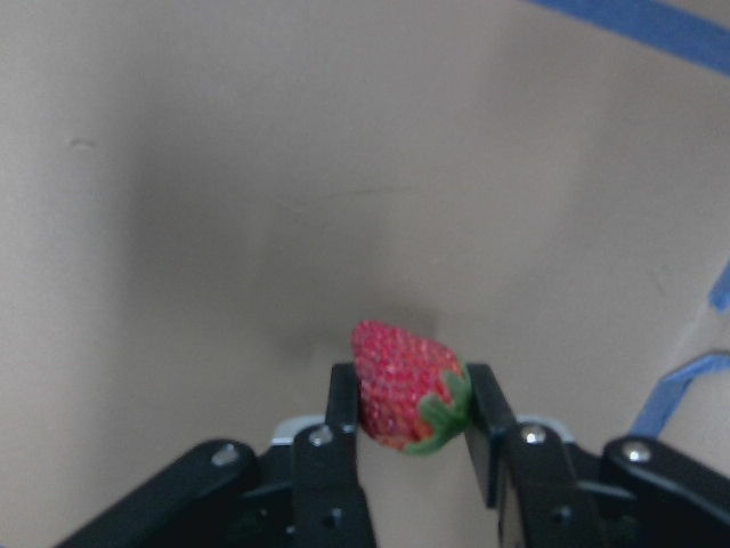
Operator: Identify whichever of the spot at pixel (x=488, y=176) and the spot at pixel (x=104, y=416) lies farther from the camera.
Robot: spot at pixel (x=104, y=416)
Operator: Work out how far the spot at pixel (x=521, y=16) is from the spot at pixel (x=438, y=508). Give it in m. Number only.
Robot: 0.155
Operator: What's the distance from my viewpoint to the spot at pixel (x=220, y=209) (m)? Number only.
Robot: 0.151
Operator: How far into the scene is the spot at pixel (x=521, y=16), counting from the camera (m)? Number only.
Robot: 0.132
Operator: the camera and the spot at pixel (x=438, y=508) more than 0.1 m apart?
Robot: yep
